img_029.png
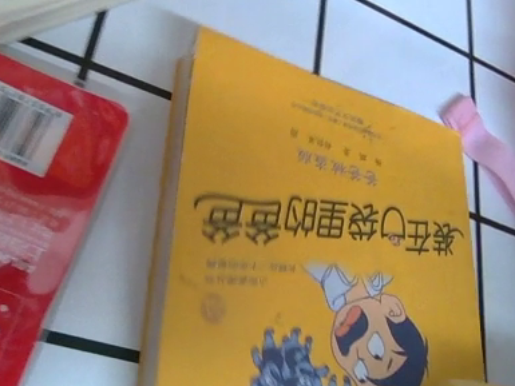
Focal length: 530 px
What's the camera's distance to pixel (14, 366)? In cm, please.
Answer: Around 13.9 cm
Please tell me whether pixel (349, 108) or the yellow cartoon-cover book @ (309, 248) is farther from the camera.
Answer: Pixel (349, 108)
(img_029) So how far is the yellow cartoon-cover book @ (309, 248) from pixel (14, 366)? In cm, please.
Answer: Around 10.7 cm
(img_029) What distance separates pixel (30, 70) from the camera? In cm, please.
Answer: Around 17.3 cm
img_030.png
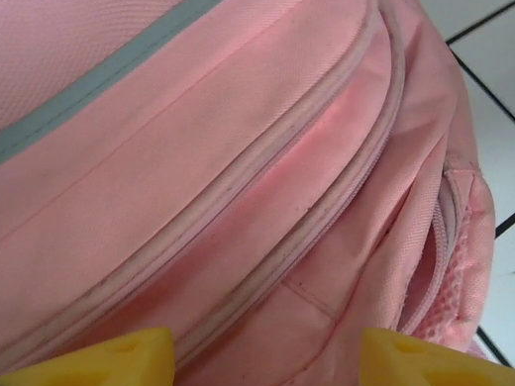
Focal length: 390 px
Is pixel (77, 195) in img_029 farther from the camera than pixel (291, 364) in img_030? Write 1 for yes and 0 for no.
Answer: 1
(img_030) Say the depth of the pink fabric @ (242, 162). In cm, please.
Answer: Around 12.0 cm
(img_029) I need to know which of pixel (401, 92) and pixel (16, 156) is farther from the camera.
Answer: Pixel (401, 92)
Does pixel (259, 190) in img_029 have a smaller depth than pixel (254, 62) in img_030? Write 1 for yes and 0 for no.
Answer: 0
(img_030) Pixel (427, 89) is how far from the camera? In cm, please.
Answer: Around 16.6 cm
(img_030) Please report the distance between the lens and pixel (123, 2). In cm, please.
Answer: Around 13.6 cm
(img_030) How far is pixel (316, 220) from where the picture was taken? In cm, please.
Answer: Around 13.5 cm
